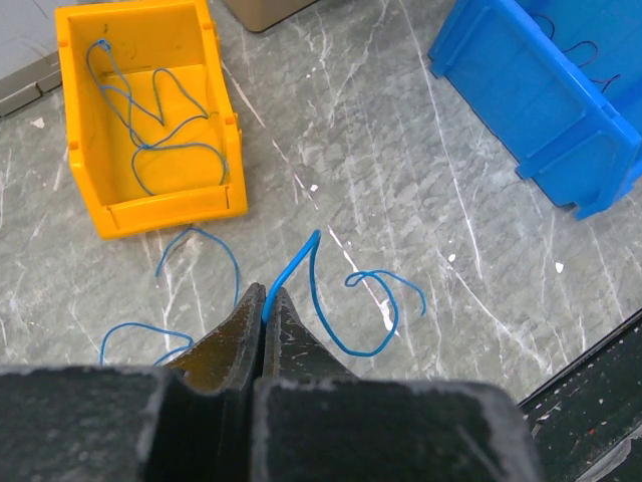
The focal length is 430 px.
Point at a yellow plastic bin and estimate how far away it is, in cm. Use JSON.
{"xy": [157, 32], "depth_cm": 37.3}
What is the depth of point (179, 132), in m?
0.401
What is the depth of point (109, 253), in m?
0.368
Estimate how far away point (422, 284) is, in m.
0.389
